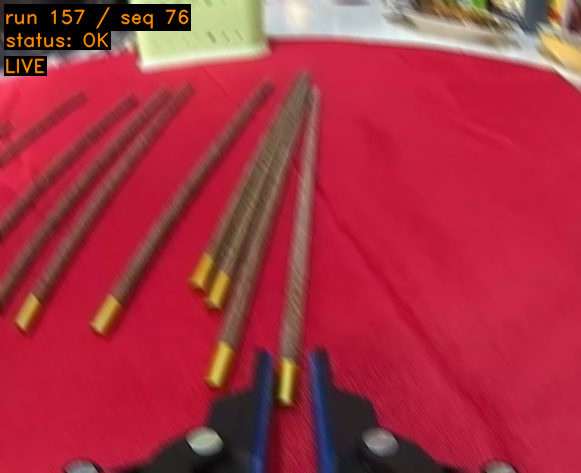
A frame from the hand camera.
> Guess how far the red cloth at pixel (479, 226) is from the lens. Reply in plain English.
Estimated at 18.9 cm.
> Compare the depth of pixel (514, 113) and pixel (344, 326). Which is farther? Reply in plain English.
Pixel (514, 113) is farther.
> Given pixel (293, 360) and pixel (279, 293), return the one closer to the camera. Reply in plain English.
That would be pixel (293, 360).
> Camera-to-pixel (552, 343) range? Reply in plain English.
It's 13.6 cm away.
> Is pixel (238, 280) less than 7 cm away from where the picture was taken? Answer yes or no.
No.
